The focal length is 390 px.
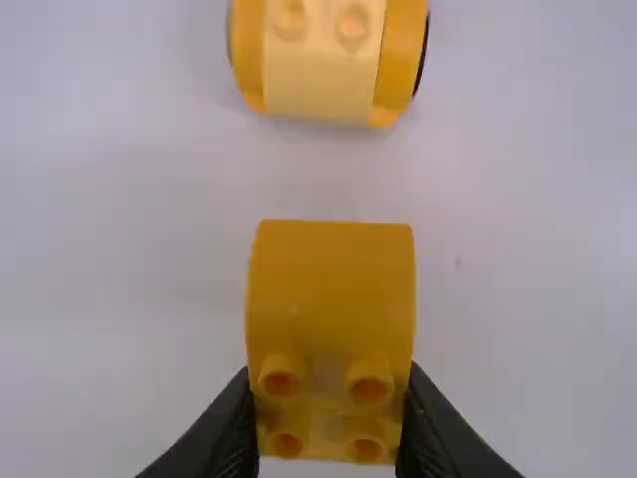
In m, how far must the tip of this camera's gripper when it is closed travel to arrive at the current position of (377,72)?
0.082

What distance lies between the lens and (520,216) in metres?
0.146

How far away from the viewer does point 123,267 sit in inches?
6.39

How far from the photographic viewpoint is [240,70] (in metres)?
0.112

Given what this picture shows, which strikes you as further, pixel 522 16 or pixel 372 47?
pixel 522 16

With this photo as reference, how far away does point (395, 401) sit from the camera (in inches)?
2.91

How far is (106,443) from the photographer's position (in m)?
0.185

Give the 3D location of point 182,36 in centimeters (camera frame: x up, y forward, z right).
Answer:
(7.5, 14.0, -5.2)

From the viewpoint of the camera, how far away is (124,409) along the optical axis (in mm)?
179

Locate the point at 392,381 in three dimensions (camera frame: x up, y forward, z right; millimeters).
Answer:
(-25, 69, 12)

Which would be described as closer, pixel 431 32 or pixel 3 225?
pixel 431 32

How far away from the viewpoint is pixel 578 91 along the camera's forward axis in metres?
0.135

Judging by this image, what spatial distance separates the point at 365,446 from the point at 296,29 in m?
0.101

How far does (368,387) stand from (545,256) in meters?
0.111

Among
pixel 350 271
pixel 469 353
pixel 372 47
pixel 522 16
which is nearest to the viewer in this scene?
pixel 350 271

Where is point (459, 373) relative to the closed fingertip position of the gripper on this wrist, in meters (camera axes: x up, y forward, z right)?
(-0.021, 0.069, 0.055)

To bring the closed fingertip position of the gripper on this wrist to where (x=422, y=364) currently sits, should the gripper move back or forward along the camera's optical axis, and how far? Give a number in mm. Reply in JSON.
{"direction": "forward", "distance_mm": 69}

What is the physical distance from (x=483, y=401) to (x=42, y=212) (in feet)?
0.663

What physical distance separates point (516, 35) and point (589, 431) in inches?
6.45

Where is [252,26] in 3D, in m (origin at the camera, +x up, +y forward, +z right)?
(0.058, 0.104, -0.020)

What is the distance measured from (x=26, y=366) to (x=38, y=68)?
0.131 meters

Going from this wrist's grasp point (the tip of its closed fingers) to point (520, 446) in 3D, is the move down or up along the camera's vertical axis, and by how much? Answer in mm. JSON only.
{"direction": "down", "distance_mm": 56}

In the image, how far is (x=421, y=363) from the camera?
0.537 feet

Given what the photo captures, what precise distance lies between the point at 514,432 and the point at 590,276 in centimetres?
7.5

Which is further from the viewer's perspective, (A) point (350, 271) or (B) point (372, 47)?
(B) point (372, 47)

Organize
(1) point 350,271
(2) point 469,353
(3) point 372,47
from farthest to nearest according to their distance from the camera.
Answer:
(2) point 469,353 → (3) point 372,47 → (1) point 350,271

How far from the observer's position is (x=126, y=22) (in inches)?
5.50
